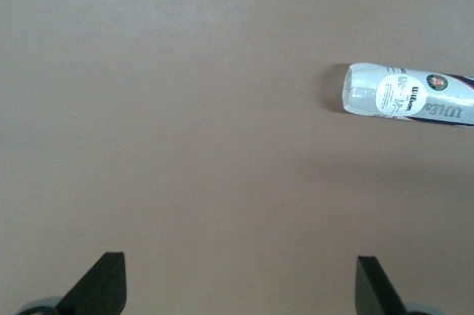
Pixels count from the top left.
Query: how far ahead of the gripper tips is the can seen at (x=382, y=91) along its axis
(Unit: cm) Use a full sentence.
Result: Along the tool axis, the can seen at (x=382, y=91) sits beyond the tool tip by 38.0 centimetres.
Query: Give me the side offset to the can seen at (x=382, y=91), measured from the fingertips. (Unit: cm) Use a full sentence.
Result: The side offset from the fingertips to the can seen at (x=382, y=91) works out to 16.9 centimetres to the right.
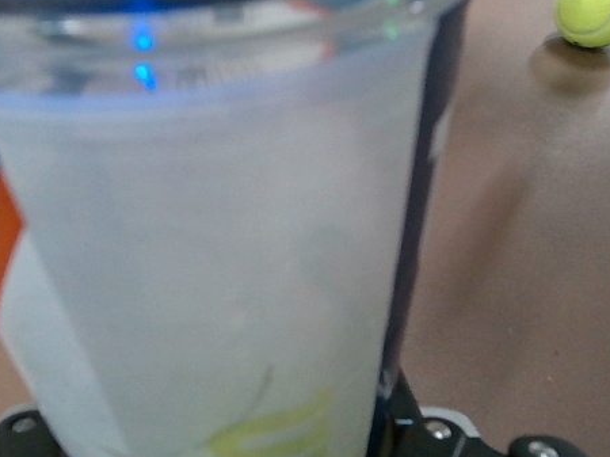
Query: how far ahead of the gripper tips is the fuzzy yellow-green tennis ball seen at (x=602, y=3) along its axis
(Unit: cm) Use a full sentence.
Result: Along the tool axis, the fuzzy yellow-green tennis ball seen at (x=602, y=3) sits beyond the tool tip by 28.6 centimetres.
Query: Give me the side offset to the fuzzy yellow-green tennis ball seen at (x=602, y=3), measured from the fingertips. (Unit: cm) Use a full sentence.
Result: The side offset from the fingertips to the fuzzy yellow-green tennis ball seen at (x=602, y=3) works out to 27.8 centimetres to the right.
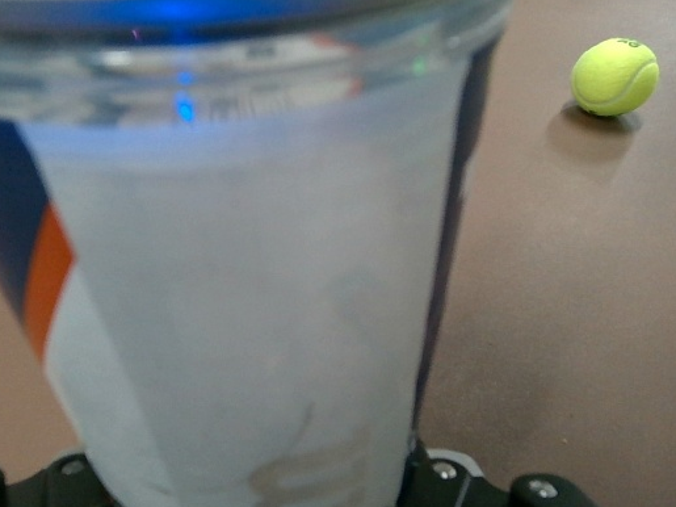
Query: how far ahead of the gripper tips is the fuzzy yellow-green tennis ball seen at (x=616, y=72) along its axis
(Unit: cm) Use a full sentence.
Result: Along the tool axis, the fuzzy yellow-green tennis ball seen at (x=616, y=72) sits beyond the tool tip by 29.0 centimetres.
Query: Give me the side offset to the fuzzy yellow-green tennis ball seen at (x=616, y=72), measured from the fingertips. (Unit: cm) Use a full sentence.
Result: The side offset from the fingertips to the fuzzy yellow-green tennis ball seen at (x=616, y=72) works out to 27.7 centimetres to the right.
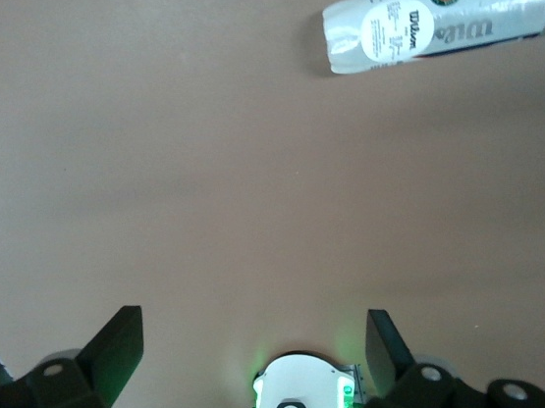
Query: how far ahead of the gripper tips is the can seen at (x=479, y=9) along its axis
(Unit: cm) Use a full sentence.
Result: Along the tool axis, the can seen at (x=479, y=9) sits beyond the tool tip by 20.9 centimetres.
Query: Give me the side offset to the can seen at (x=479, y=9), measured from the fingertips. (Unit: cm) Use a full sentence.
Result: The side offset from the fingertips to the can seen at (x=479, y=9) works out to 19.8 centimetres to the right.
